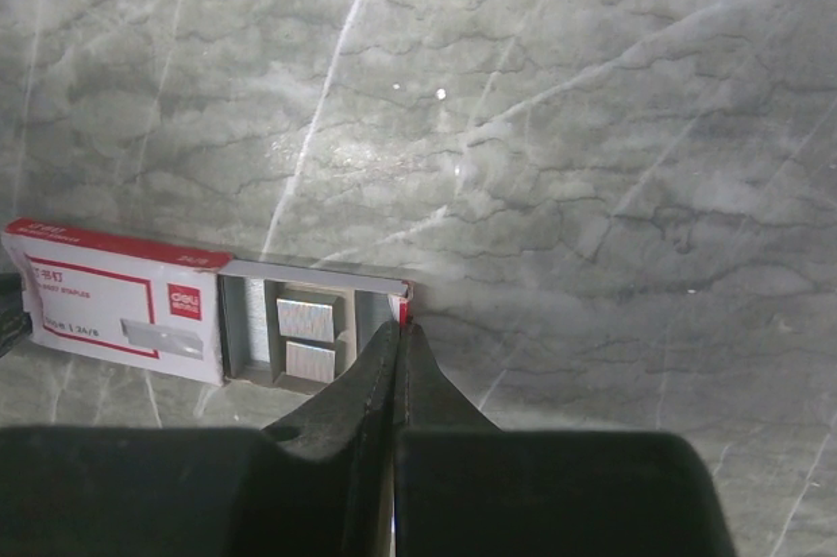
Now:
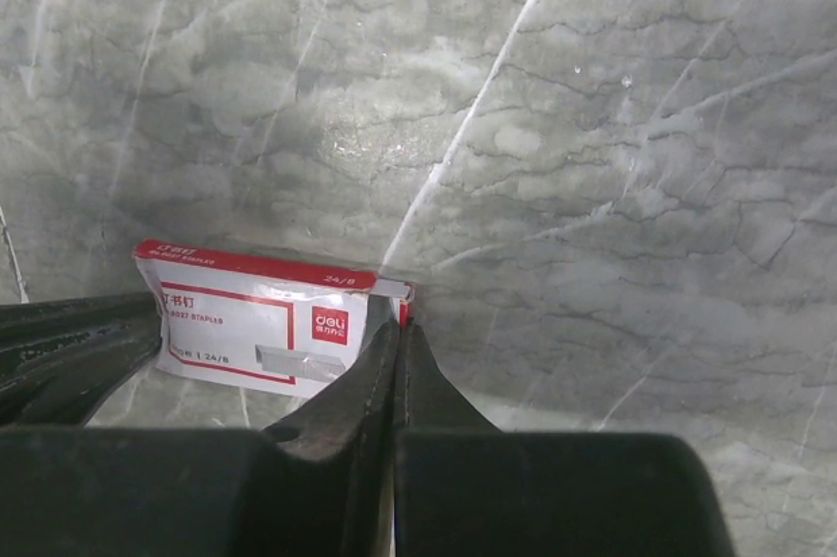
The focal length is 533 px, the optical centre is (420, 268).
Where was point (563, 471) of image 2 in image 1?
on the gripper
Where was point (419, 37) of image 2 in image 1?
[257, 62]
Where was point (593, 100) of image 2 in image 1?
[414, 113]
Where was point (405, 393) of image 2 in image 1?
on the gripper
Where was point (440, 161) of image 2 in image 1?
[292, 173]
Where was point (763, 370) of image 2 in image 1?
[609, 359]
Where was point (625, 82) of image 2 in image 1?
[439, 96]
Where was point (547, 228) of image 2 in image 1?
[394, 232]
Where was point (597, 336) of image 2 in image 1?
[455, 332]
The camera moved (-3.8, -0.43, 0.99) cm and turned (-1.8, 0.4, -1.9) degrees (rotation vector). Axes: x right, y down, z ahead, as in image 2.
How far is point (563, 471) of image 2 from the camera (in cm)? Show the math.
Same point in image 1: it moves with the camera, so can't triangulate
Estimated depth ≈ 3.2 cm
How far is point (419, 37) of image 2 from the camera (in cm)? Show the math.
Same point in image 1: (257, 62)
Lens distortion: small
Corrected for the turn = (257, 62) rotated by (1.8, -0.4, 1.9) degrees = (258, 37)
Shift in x = 258 - 419 = -161 px
Pixels from centre = 258 - 420 = -162 px
Depth = (focal length × move right - pixels from centre × move ahead) / shift = (533 × (-3.8) - (-162) × 0.99) / (-161) = (-2025.4 - (-160.38)) / (-161) = -1865.02 / (-161) = 11.6 cm
